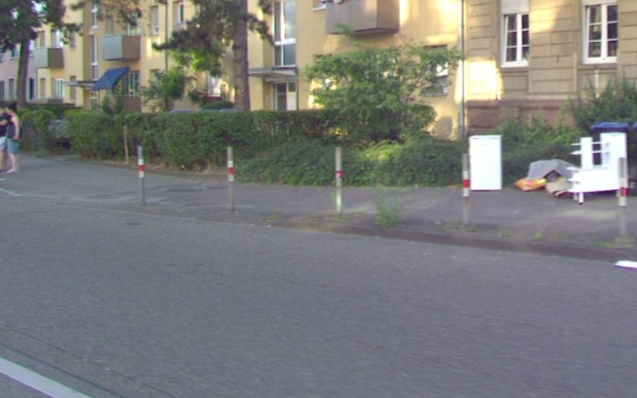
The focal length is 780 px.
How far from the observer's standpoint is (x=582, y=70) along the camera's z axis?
1667 cm

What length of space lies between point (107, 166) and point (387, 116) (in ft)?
24.1

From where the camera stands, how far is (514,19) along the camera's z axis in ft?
60.2

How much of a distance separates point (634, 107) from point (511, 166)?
2.46m

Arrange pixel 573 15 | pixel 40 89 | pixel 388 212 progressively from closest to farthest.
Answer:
pixel 388 212 → pixel 573 15 → pixel 40 89

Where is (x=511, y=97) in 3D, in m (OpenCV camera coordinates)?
(4.73, -2.37, 18.62)

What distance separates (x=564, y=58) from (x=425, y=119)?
13.5 feet

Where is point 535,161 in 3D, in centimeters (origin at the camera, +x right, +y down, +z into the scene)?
(364, -56, 1279)

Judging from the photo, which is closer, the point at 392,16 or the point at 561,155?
the point at 561,155

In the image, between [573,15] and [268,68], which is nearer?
[573,15]

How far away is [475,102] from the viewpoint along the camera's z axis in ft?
63.4

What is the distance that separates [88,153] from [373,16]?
811cm

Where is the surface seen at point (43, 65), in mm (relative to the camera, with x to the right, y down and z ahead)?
(-14953, -7283, 46171)

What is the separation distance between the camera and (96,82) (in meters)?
38.0

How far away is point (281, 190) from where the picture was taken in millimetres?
14154

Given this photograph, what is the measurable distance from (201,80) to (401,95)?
18.0 metres

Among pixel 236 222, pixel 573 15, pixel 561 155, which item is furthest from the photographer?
pixel 573 15

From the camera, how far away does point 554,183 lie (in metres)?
11.6

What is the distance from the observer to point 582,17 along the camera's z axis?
16.7 m

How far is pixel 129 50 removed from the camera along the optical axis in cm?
3692

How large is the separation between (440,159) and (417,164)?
1.38 ft

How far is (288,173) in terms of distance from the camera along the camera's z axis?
1497 cm

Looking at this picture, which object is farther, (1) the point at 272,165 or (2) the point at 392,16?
(2) the point at 392,16
